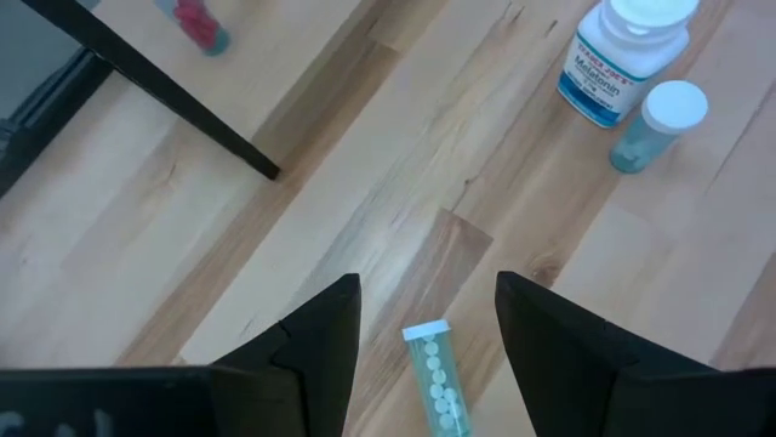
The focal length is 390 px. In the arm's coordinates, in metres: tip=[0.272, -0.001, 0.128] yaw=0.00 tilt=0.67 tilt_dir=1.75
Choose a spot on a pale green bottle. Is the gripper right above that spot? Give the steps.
Pale green bottle: pixel (437, 375)
Going straight down, the gripper lands at: (441, 319)
Offset right in the image ≈ -0.004 m
Offset up in the image ≈ -0.030 m
Image right, in the arm's axes = (cos(yaw), sin(yaw)) = (cos(0.00), sin(0.00)) = (1.000, 0.000)
Image up, in the arm's axes = (-sin(yaw), cos(yaw)) = (0.000, 1.000)
Move = offset right · image right + offset up · image up = -0.004 · (1.000, 0.000) + (-0.030) · (0.000, 1.000) = (-0.004, -0.030) m
Goal = tip + move = (0.272, -0.001) + (-0.004, -0.030) = (0.268, -0.031) m
Distance to move = √((-0.004)² + (-0.030)²) = 0.030 m
Lined up (within 0.02 m)? 0.030 ≥ 0.02, so no
